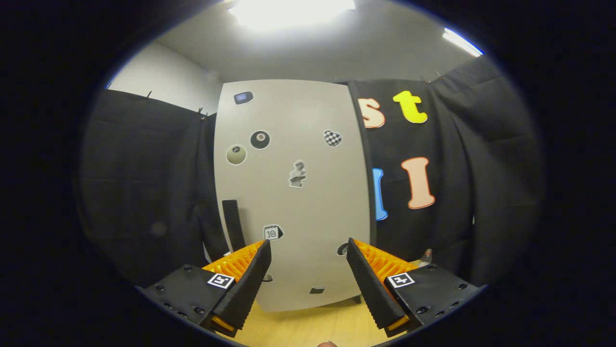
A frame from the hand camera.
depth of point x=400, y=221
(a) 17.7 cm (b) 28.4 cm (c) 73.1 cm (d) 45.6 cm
c

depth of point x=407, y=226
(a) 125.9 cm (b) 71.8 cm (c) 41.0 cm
b

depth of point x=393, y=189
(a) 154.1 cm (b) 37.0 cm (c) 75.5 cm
c

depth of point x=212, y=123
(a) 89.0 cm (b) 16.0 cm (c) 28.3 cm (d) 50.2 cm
a

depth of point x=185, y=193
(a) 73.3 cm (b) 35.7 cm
a

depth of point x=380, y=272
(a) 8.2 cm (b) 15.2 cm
a

